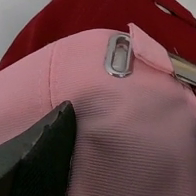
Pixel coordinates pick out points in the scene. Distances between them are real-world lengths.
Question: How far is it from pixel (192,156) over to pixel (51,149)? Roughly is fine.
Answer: Around 0.05 meters

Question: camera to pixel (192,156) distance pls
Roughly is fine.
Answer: Around 0.14 meters

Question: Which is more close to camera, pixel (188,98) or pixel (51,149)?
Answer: Pixel (51,149)

